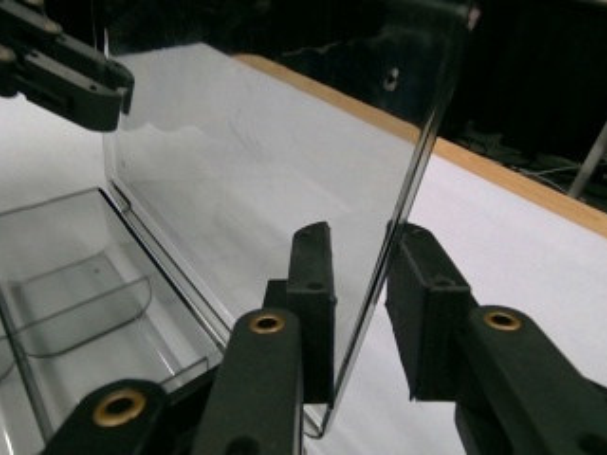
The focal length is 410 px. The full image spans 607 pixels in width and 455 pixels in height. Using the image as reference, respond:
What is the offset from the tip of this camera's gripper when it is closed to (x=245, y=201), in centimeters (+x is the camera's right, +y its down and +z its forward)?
(-3.4, -1.5, 2.8)

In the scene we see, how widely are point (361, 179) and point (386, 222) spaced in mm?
11

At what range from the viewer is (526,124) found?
1.694m

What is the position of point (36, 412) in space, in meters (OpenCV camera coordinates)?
(-0.098, 0.068, 0.156)

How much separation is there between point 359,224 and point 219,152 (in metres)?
0.085

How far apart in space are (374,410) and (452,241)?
0.147 metres

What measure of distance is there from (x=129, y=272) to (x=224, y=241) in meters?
0.105

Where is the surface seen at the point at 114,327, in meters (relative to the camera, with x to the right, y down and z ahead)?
(-0.094, 0.050, 0.211)

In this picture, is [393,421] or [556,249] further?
[556,249]

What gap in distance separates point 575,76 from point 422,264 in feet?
6.012

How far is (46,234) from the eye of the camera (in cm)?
22.4

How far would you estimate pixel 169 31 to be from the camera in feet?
0.558

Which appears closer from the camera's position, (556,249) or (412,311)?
(412,311)

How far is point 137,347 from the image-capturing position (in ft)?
0.665

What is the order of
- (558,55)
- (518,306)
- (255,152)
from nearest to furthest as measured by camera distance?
(255,152), (518,306), (558,55)

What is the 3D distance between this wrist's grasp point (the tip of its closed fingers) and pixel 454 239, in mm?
205

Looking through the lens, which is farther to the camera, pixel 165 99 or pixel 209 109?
pixel 165 99

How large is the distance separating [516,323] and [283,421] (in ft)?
0.138

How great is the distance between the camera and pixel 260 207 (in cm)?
12.8

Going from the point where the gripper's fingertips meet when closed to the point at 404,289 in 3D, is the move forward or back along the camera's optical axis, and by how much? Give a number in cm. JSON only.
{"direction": "back", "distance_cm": 2.6}

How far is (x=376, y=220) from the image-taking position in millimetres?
83

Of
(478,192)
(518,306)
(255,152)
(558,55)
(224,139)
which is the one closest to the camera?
(255,152)

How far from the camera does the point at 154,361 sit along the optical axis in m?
0.198

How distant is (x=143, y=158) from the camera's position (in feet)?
0.689

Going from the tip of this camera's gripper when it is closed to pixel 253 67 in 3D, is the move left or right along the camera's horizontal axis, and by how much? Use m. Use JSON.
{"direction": "left", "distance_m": 0.030}

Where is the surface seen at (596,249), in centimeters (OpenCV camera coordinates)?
(21.9, 1.6, 29.6)

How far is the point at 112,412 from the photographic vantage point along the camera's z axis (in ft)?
0.184
